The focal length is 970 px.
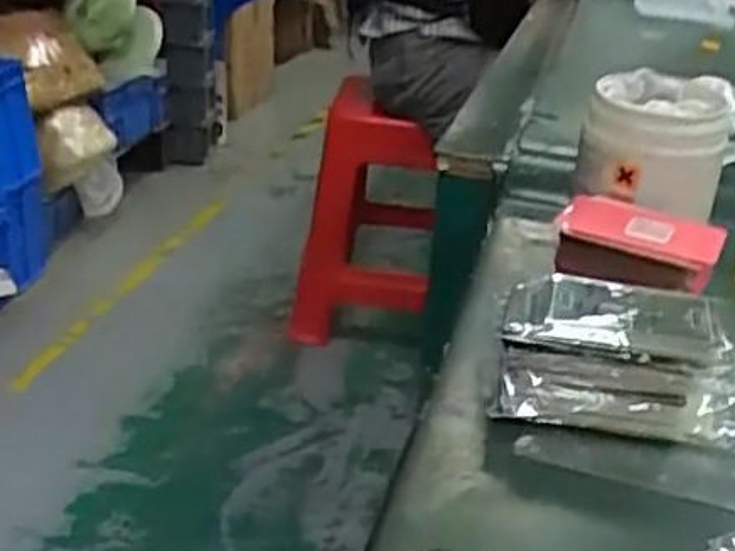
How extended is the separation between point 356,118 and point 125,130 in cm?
122.8

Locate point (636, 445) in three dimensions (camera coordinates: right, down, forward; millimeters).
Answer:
(132, 84, 466)

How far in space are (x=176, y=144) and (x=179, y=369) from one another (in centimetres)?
113.2

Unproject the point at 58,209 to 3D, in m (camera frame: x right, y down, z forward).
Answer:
(-0.708, -0.149, 2.281)

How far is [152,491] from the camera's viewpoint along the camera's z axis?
1.551 m

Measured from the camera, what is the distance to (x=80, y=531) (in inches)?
57.92

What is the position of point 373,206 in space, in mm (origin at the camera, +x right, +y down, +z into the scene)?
(15, -163, 2307)

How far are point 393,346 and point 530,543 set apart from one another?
4.911 ft

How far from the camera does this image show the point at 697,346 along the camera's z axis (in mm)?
458

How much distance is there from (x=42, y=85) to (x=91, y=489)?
104.6cm

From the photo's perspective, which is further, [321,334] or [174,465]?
[321,334]

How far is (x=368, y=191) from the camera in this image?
2198mm

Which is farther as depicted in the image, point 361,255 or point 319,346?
point 361,255

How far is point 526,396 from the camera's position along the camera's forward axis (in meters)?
0.465

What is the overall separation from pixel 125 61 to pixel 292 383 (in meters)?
1.031

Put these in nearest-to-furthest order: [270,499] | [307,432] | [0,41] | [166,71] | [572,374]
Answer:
[572,374] < [270,499] < [307,432] < [0,41] < [166,71]

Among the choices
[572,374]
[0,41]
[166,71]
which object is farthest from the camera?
[166,71]

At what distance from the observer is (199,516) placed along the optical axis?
147.7cm

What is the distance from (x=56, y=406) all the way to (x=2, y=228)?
15.55 inches

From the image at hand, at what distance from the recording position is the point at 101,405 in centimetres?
183.5

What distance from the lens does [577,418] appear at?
0.467m

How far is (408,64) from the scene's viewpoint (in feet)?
5.623

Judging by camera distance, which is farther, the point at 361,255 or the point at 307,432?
the point at 361,255
